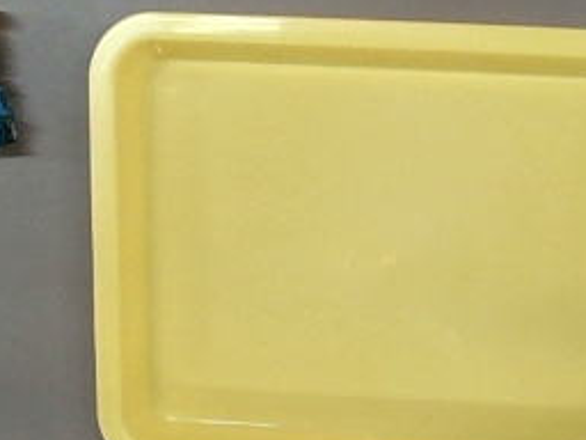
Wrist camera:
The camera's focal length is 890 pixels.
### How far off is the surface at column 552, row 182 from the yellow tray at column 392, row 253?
approx 10.1 cm

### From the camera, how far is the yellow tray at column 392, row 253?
Estimated at 52.0 cm.

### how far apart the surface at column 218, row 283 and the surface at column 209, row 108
Approximately 10.2 cm.

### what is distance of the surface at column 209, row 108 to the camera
Depth: 52.1 cm.

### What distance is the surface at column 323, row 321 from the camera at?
Depth: 53.2 cm.

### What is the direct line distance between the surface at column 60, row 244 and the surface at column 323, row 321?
About 16.5 cm apart.

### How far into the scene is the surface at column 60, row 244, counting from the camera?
I'd estimate 54.4 cm.

